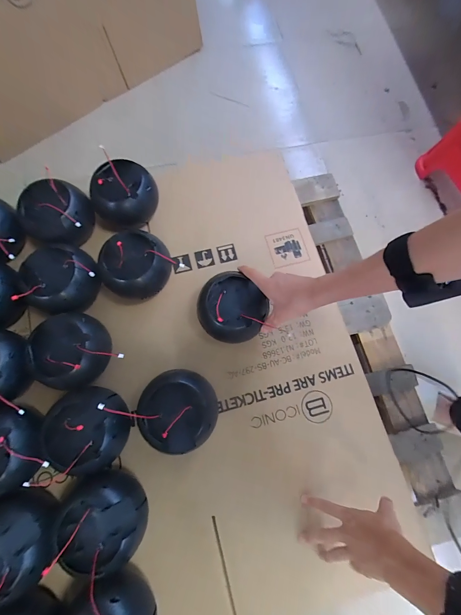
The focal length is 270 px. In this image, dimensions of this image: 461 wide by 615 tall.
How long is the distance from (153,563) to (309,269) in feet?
1.939

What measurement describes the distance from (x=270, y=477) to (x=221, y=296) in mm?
347

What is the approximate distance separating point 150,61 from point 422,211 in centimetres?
112.9

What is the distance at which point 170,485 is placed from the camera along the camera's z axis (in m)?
0.477

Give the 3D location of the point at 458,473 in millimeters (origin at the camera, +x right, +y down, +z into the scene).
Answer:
(665, 482, 799)

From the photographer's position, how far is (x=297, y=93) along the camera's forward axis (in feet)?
3.228

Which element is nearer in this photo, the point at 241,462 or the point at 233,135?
the point at 241,462

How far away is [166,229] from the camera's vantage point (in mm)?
697

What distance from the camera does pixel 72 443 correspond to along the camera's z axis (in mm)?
418

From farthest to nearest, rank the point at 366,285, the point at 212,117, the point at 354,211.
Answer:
1. the point at 212,117
2. the point at 354,211
3. the point at 366,285

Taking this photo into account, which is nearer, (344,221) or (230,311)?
(230,311)

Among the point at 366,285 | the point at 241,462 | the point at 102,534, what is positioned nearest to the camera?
the point at 366,285

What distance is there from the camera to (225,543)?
1.550ft

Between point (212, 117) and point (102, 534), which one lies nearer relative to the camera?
point (102, 534)

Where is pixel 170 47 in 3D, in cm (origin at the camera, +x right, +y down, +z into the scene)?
(-22.2, -95.5, 100.7)

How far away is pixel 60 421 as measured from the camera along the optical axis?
1.378 ft

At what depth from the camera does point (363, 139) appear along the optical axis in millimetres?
942

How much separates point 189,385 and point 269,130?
3.457 ft

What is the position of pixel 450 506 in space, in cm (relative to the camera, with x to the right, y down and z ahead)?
(47.6, 43.1, 59.3)

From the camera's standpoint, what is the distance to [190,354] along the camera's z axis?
537mm

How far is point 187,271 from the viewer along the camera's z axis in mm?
583

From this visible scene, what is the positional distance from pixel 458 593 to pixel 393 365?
468 millimetres

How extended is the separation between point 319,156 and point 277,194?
0.478 meters
